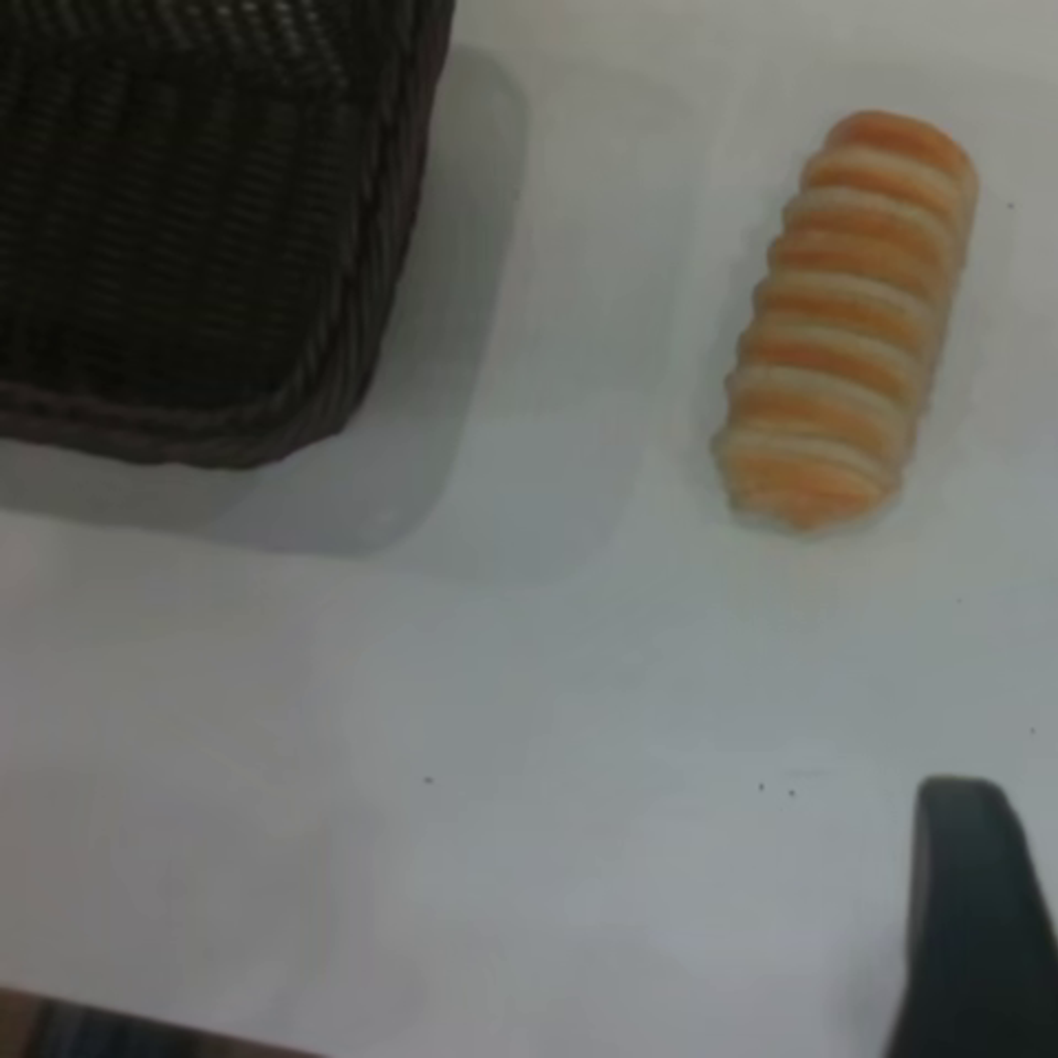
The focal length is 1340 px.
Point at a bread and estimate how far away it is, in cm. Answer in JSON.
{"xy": [849, 314], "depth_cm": 42.3}
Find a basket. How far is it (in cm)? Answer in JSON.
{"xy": [199, 219], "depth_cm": 47.7}
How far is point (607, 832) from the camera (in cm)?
42.5
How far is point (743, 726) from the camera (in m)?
0.432
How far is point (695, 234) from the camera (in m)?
0.485
